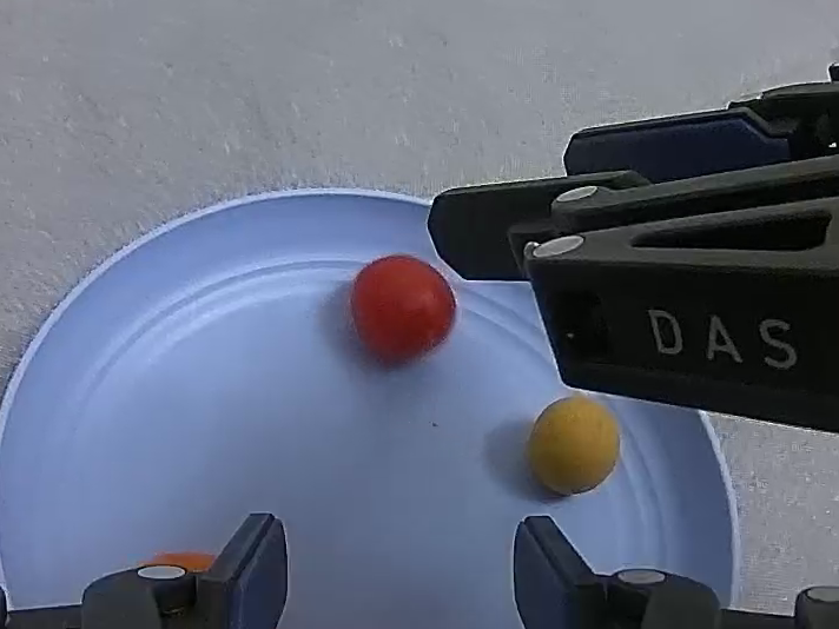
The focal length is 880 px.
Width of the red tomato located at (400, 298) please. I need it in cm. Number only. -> 3.1
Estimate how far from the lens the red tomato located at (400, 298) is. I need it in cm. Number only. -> 25.6
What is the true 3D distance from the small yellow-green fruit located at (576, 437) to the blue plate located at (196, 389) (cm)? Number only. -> 10.9
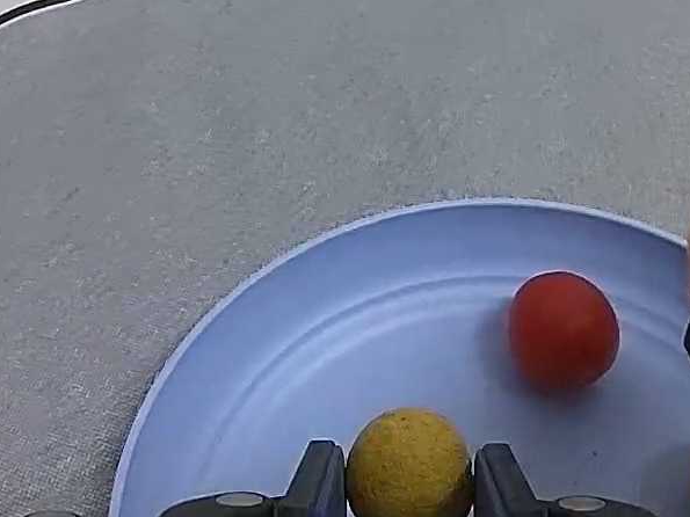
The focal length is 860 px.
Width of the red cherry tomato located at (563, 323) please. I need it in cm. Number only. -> 3.0
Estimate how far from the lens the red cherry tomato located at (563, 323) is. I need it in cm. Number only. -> 22.8
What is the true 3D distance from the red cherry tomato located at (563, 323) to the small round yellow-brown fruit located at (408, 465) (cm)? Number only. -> 9.7
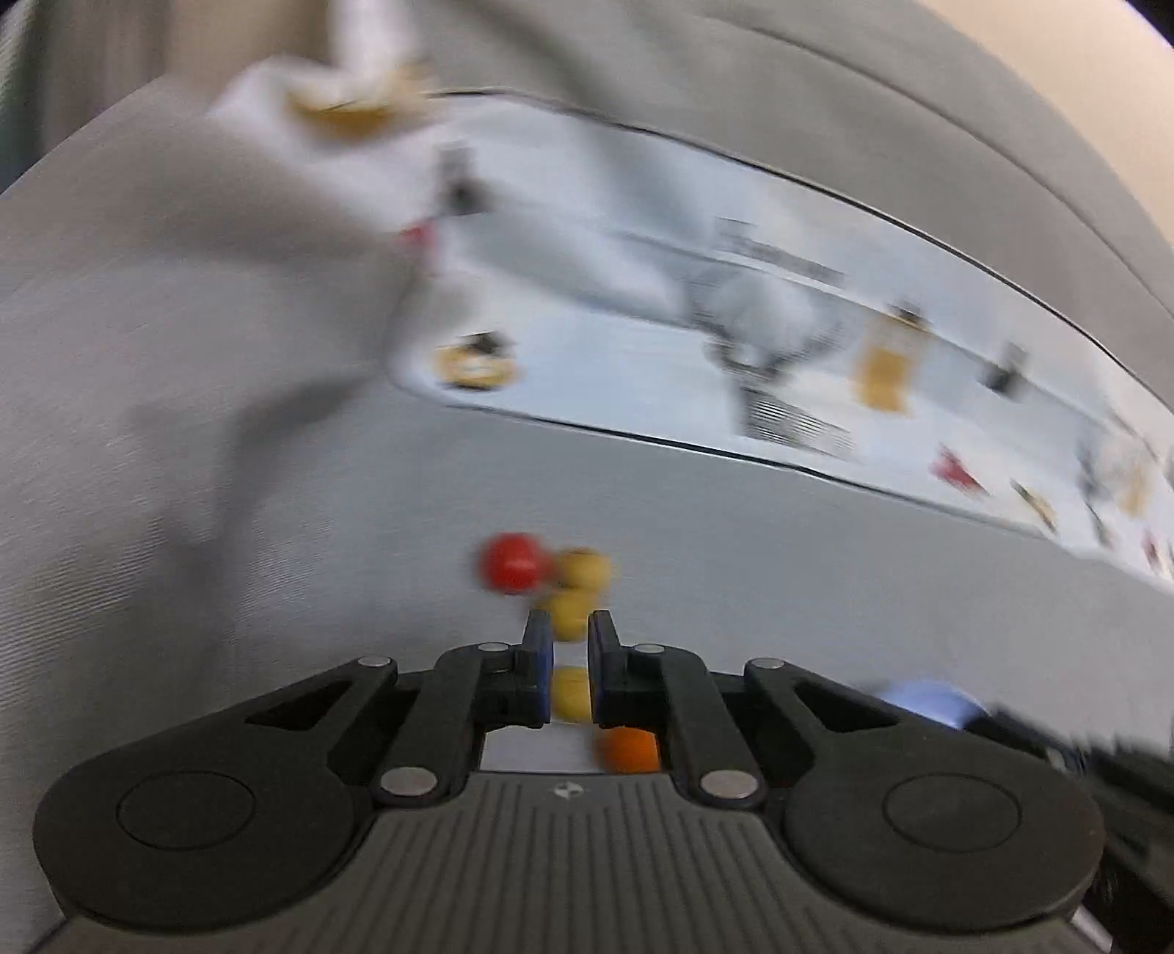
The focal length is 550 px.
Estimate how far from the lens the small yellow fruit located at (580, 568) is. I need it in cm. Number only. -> 27.7
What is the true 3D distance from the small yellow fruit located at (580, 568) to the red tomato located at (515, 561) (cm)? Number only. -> 3.4
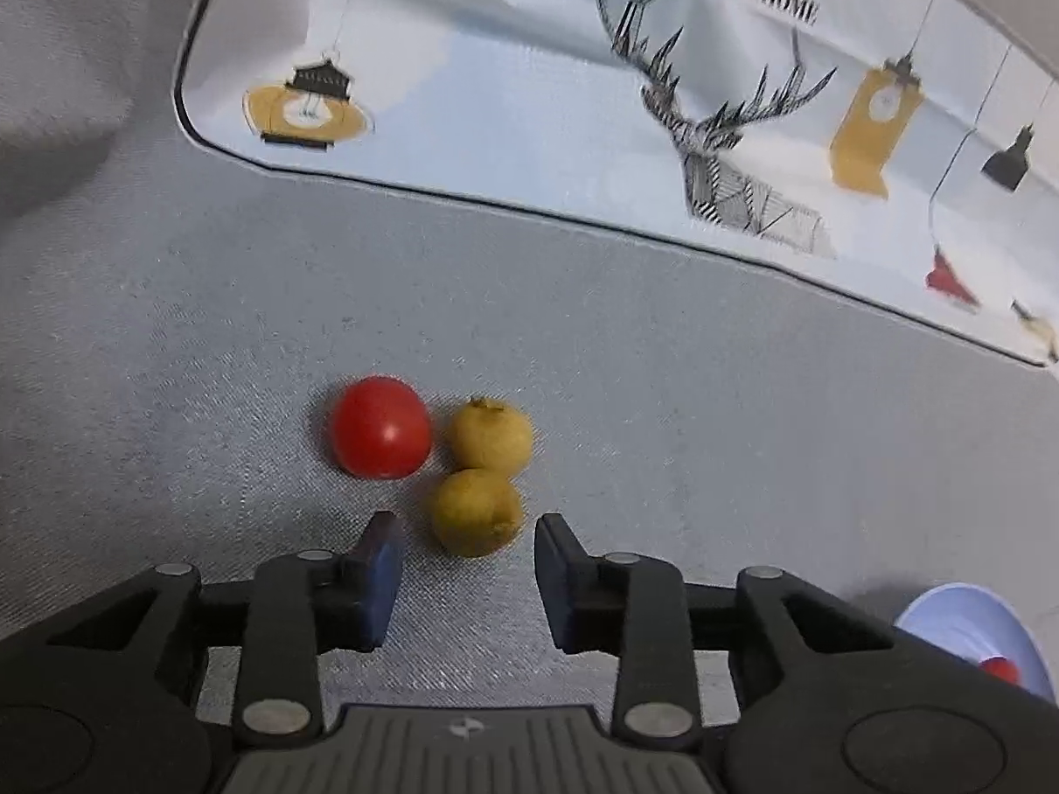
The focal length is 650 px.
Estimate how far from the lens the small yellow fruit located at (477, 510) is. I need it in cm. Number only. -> 18.3
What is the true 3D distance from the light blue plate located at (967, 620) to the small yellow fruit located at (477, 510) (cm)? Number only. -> 25.5
